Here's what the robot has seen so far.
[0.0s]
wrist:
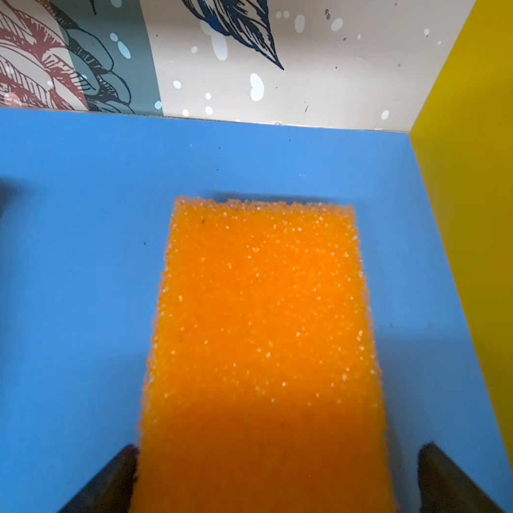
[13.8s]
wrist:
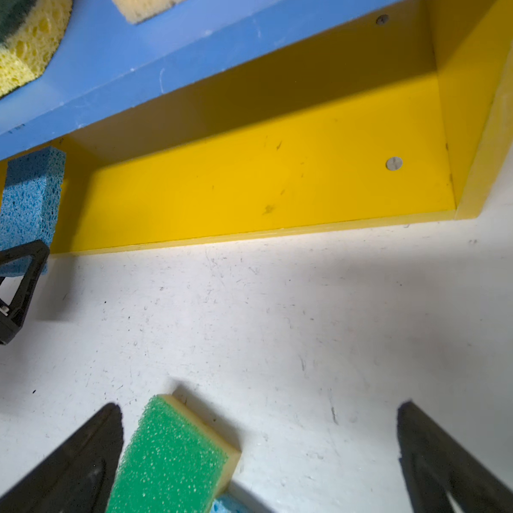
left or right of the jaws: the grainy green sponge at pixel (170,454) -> left
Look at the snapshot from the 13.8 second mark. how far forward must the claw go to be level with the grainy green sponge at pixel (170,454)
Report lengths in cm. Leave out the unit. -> 4.6
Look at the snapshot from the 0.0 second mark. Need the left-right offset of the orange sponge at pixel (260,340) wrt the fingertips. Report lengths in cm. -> left 0.5
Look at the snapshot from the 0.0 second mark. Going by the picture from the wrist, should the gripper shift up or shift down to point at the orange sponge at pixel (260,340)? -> up
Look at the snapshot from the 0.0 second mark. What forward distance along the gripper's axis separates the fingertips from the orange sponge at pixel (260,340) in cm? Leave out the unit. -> 1.8
